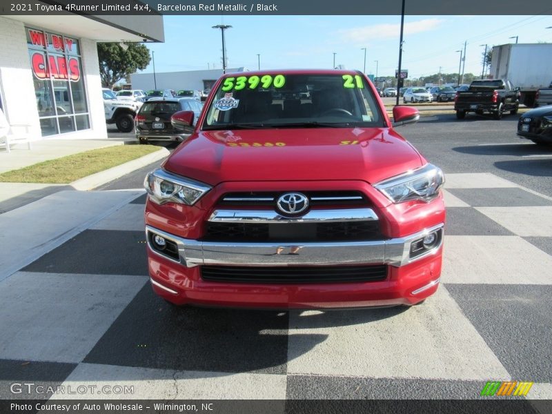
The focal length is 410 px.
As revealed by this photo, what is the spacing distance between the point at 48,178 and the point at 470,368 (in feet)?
23.9

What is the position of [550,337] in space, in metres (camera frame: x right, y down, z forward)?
(1.84, 0.88, 2.74)

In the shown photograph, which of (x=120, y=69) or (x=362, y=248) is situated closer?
(x=362, y=248)

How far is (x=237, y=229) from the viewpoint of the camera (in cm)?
238

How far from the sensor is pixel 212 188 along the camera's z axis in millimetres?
2387

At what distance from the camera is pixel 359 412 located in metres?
2.15

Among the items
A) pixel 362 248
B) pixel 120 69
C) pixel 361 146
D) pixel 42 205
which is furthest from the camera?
pixel 120 69

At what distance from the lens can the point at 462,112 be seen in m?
20.7

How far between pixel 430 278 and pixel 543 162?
793 centimetres

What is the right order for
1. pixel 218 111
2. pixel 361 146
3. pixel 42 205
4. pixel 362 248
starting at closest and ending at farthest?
pixel 362 248, pixel 361 146, pixel 218 111, pixel 42 205

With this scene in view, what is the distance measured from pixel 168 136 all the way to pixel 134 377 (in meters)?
10.4

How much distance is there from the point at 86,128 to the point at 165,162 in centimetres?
1482

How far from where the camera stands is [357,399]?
7.32ft

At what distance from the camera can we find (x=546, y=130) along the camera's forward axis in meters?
9.62

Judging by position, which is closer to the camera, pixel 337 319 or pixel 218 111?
pixel 337 319

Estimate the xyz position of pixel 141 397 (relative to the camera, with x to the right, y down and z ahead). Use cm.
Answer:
(-75, 106, 226)

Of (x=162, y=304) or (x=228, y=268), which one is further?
(x=162, y=304)

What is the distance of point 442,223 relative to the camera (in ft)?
8.43

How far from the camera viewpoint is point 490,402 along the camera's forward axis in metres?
2.20

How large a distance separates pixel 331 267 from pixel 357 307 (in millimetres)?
303

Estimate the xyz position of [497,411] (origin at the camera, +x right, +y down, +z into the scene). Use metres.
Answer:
(1.16, 1.07, 2.14)

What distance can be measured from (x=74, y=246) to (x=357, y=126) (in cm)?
324

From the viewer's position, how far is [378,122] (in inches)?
142
